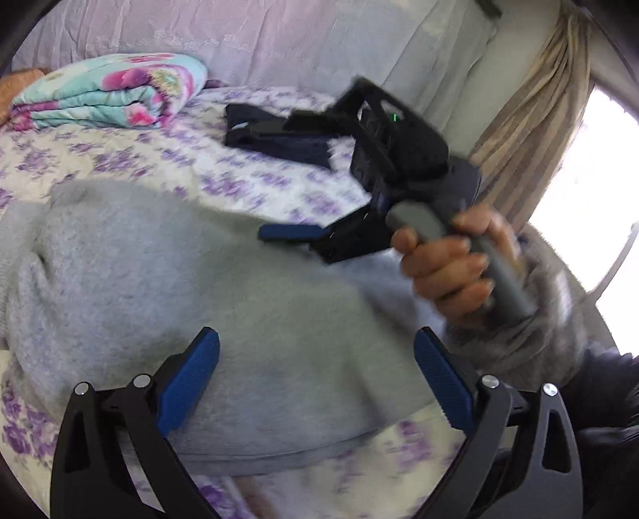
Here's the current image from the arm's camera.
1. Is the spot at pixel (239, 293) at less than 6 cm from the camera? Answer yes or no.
No.
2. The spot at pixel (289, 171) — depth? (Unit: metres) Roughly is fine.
0.45 m.
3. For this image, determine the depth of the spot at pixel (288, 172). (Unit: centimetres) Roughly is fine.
44 cm.
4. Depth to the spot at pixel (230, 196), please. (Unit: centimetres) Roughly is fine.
29 cm.
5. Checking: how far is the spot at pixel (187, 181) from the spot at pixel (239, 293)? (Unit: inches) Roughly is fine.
8 in.
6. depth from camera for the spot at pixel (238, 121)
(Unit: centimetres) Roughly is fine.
42 cm.
